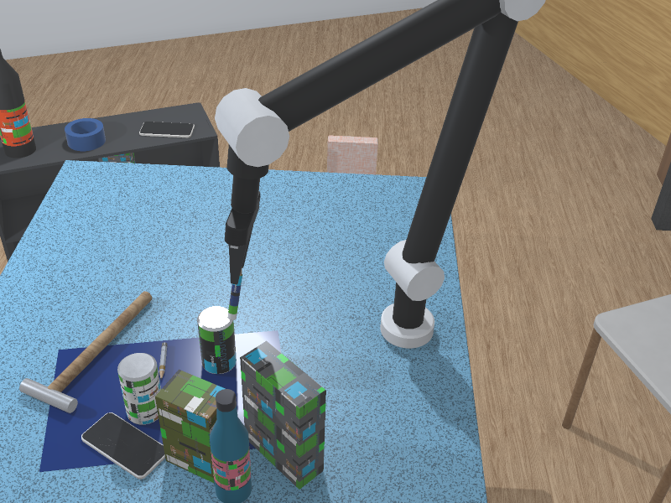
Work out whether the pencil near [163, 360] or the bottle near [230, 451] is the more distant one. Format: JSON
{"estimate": "pencil"}

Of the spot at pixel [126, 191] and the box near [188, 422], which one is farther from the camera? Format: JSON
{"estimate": "spot at pixel [126, 191]"}

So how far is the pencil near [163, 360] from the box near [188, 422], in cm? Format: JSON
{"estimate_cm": 30}

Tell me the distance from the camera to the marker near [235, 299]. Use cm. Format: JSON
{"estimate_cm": 134}

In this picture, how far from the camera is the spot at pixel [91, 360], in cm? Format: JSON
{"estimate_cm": 151}

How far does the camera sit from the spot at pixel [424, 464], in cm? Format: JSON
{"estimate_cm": 136}

